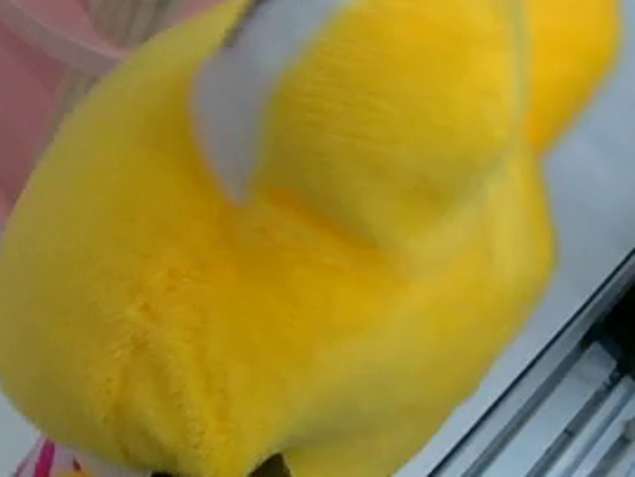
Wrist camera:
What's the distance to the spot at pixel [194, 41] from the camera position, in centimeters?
13.4 cm

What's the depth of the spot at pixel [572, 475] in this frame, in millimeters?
581 mm

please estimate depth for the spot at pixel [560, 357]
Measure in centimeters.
62.0 cm

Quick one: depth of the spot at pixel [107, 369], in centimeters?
11.5 cm

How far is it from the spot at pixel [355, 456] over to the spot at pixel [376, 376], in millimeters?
21 mm

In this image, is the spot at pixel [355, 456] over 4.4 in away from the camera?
yep

